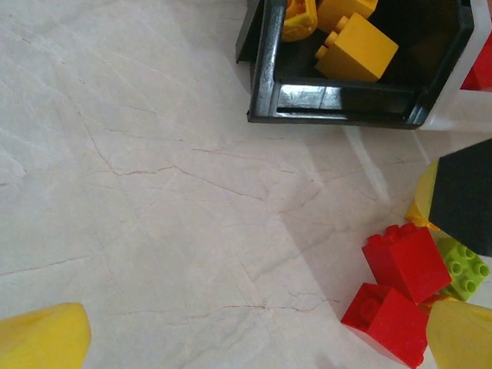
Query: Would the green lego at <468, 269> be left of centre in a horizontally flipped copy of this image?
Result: yes
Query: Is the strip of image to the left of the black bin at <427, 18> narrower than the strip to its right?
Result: no
